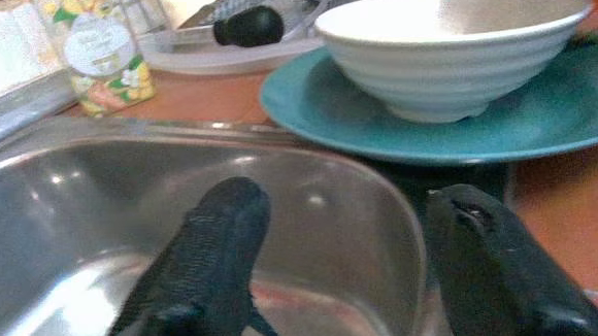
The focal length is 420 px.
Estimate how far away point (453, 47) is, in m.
0.189
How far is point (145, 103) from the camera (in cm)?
42.4
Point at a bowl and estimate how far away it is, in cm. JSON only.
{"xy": [446, 43], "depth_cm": 18.7}
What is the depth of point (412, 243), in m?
0.205
